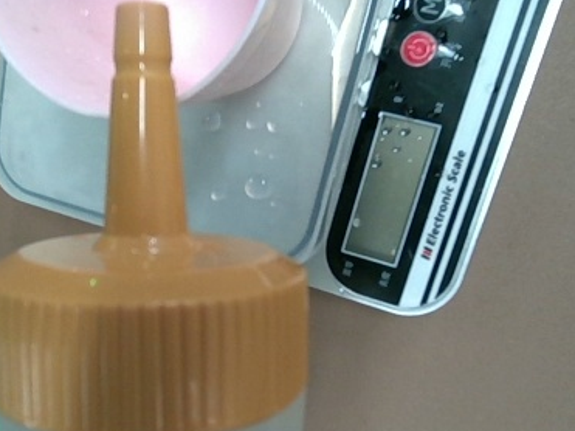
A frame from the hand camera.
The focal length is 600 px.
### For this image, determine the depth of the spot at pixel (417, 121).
222 mm

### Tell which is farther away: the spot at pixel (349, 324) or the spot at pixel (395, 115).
The spot at pixel (349, 324)

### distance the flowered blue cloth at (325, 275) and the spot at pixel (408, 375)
I don't see any flowered blue cloth in this image.

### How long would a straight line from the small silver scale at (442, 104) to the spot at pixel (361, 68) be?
32 mm

